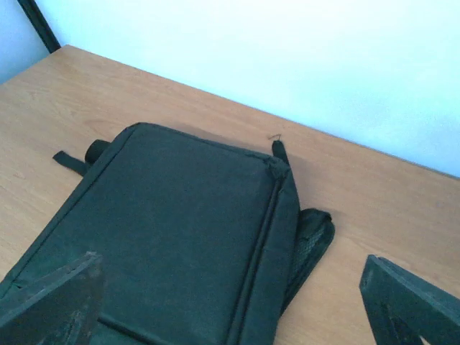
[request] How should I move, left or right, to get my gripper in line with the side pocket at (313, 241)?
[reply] Right
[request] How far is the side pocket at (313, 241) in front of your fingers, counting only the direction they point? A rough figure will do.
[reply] ~26 cm
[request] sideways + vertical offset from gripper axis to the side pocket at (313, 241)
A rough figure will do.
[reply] Right 12 cm / down 20 cm
